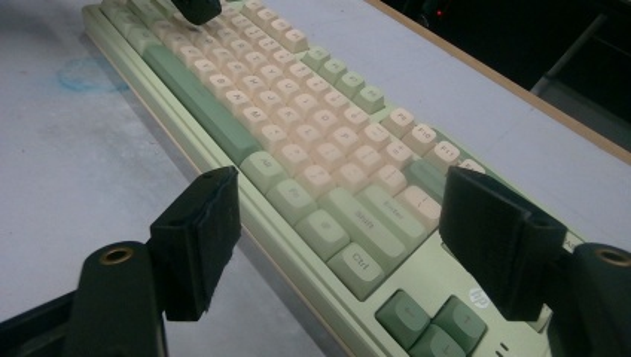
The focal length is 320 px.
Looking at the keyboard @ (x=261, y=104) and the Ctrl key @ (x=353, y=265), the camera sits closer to the Ctrl key.
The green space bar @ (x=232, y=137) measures 1.6 centimeters across.
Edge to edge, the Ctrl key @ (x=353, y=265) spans 2.2 centimeters.
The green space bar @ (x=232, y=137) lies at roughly 18.1 centimeters from the camera.
